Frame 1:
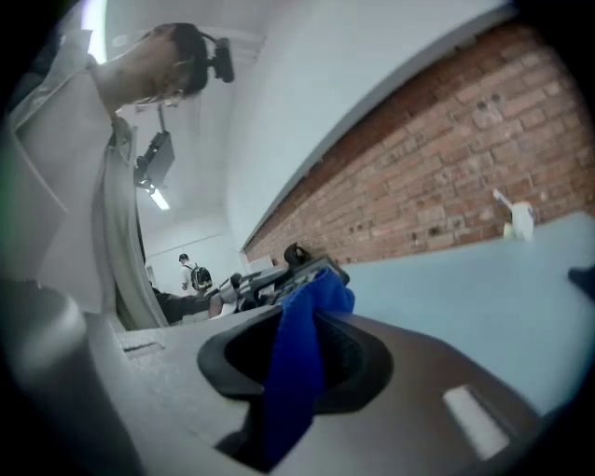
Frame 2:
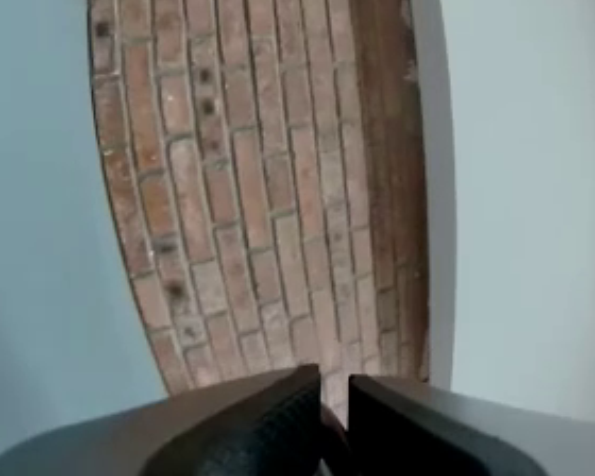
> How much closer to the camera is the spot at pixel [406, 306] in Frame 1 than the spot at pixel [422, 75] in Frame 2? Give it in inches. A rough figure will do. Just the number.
14
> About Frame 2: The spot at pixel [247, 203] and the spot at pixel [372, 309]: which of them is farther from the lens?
spot at pixel [372, 309]
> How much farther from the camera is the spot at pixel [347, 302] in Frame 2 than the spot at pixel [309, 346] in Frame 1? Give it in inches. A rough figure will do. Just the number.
27
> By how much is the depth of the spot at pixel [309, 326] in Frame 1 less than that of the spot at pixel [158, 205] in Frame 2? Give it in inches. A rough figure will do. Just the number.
19
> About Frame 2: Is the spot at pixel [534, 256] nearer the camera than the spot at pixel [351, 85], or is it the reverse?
spot at pixel [351, 85]
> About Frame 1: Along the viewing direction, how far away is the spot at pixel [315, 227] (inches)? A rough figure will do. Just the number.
41
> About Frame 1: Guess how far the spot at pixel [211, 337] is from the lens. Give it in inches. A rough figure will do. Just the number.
2
